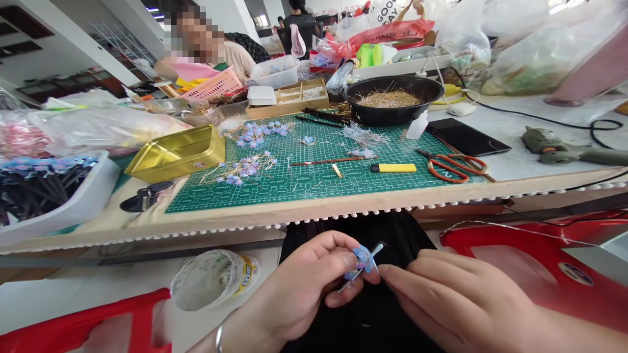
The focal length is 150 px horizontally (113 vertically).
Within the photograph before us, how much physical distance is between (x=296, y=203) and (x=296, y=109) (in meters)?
0.465

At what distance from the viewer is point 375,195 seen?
0.271 metres

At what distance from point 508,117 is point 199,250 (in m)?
1.605

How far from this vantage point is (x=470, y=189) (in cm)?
26.7

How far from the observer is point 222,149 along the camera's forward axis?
42.2 centimetres

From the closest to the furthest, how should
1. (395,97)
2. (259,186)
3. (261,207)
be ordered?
(261,207) < (259,186) < (395,97)

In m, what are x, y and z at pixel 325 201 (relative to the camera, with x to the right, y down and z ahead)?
(0.012, 0.059, 0.281)

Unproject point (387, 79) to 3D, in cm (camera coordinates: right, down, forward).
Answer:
(20.3, -38.5, 46.0)

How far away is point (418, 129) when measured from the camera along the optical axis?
34.3 cm

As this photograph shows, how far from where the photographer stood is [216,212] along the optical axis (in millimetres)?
293

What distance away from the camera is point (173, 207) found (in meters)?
0.324

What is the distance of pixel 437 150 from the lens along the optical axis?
0.331 m

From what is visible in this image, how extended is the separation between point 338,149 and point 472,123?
31.3cm

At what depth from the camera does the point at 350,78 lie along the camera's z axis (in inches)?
18.12

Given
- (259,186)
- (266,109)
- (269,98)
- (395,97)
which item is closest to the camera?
(259,186)

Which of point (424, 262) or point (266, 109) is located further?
point (266, 109)

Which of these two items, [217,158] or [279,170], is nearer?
[279,170]

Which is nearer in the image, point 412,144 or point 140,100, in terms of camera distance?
point 412,144

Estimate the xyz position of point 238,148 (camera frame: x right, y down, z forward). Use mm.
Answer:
(-232, -111, 443)

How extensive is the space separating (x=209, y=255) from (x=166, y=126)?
2.617 ft

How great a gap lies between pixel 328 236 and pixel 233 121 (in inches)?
24.17

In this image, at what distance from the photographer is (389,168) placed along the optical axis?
1.002 ft

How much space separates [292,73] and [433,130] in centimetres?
60.6
